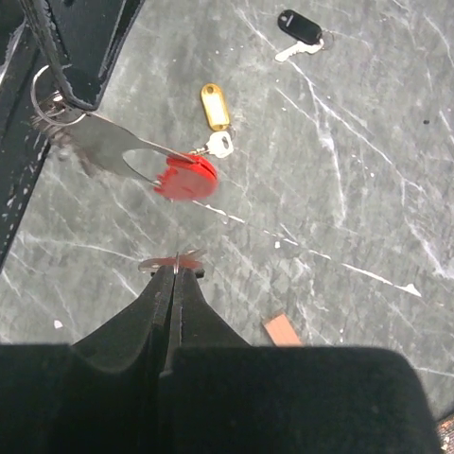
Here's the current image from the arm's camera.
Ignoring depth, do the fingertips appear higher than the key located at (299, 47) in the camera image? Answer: No.
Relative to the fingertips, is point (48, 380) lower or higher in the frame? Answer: Point (48, 380) is lower in the frame.
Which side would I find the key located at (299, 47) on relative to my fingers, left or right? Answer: Right, no doubt.
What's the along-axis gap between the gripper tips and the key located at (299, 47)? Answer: Around 334 millimeters to go.
